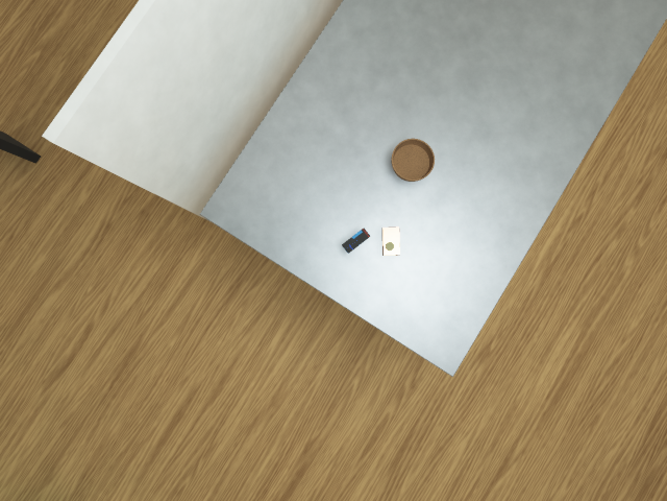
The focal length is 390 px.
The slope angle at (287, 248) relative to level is 0°.
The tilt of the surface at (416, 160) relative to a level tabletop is 0°.
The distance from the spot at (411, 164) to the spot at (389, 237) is 20.1 cm.
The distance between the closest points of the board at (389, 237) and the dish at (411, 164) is 12.0 cm.
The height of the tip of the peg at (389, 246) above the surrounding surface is 0.7 cm.
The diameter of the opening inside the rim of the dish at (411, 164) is 10.3 cm.
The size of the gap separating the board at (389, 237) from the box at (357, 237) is 3.2 cm.
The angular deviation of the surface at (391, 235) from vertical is 90°.
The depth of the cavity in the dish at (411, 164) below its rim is 2.4 cm.
